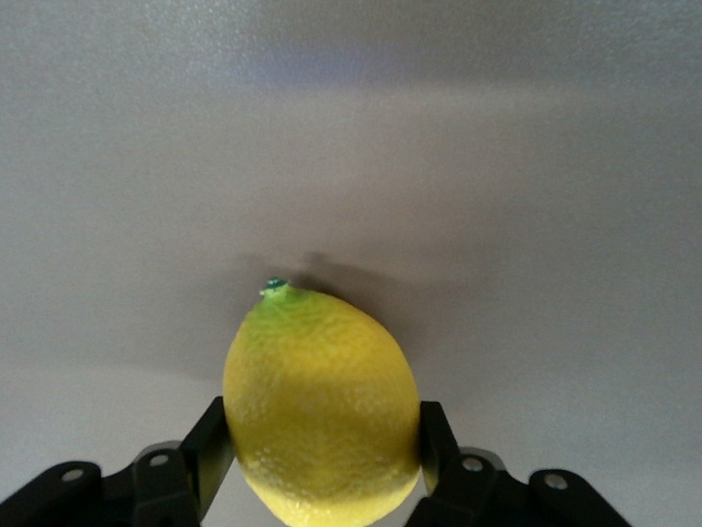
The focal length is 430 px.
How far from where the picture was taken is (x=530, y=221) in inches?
5.32

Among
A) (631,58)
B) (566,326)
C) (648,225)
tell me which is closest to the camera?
(631,58)

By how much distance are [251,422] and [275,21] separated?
11.2cm

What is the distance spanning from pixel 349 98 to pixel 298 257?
5.5cm

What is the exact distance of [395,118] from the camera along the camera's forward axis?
0.402 feet

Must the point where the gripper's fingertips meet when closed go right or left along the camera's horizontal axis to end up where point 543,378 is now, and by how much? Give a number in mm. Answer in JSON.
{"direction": "right", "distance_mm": 85}

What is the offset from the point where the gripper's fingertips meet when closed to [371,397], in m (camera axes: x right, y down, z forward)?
(0.015, -0.024, -0.040)

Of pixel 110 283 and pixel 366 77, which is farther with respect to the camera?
pixel 110 283

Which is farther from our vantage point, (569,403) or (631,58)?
(569,403)

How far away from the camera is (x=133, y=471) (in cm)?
11.2

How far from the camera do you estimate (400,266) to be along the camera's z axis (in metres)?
0.147

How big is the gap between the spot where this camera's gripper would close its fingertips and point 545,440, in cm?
9.6

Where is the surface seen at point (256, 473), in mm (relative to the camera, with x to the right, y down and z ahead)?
(-29, 61, 126)

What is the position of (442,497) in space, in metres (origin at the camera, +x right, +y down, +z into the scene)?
(0.019, 0.050, 0.091)

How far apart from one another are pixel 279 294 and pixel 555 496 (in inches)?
3.67

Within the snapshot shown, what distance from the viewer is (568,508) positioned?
0.307 ft

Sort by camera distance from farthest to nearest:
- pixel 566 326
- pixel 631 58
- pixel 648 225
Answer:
pixel 566 326 → pixel 648 225 → pixel 631 58

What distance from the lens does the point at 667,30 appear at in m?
0.107

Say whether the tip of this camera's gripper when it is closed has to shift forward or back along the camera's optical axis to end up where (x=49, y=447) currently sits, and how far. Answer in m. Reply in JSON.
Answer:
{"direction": "forward", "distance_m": 0.045}

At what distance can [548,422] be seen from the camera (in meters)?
0.177

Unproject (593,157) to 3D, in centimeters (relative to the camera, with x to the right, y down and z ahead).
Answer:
(7.0, -3.2, 12.4)

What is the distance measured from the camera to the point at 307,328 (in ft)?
0.423

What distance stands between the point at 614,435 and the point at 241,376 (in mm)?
157

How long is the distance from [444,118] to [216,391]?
0.470 ft

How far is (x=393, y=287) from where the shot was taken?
0.151 m

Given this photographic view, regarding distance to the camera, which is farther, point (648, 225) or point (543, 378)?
point (543, 378)

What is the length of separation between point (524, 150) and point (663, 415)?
129 mm
